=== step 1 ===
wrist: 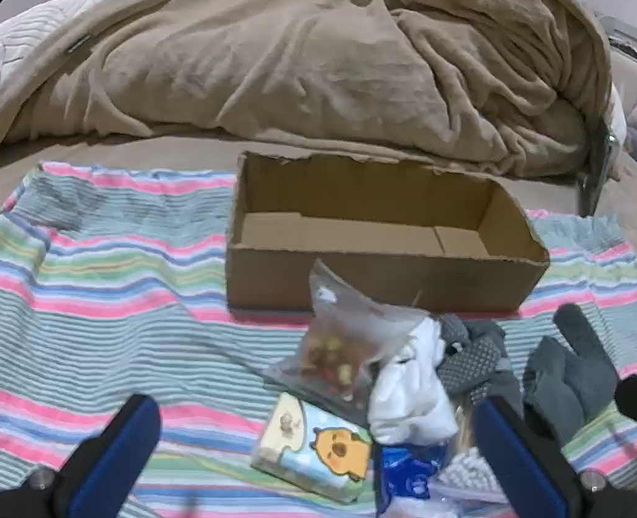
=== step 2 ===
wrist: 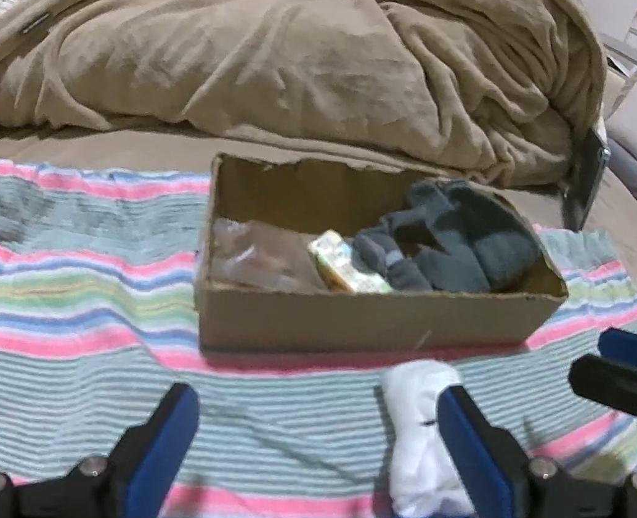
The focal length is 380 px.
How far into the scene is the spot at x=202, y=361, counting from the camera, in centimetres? roughly 21.1cm
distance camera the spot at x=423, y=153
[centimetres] roughly 50.4cm
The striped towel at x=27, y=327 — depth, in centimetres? roughly 20.2cm
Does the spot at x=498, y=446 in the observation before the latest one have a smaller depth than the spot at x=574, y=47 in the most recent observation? yes
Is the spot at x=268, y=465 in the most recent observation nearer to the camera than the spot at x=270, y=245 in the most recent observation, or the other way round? the spot at x=268, y=465 in the most recent observation
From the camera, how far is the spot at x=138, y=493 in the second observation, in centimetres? roughly 6.5cm
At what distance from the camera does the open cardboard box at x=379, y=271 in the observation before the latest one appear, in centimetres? roughly 25.4cm
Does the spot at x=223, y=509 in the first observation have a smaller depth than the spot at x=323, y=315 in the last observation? yes
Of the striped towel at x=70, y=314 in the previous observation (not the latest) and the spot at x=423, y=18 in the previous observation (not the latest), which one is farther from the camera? the spot at x=423, y=18 in the previous observation (not the latest)
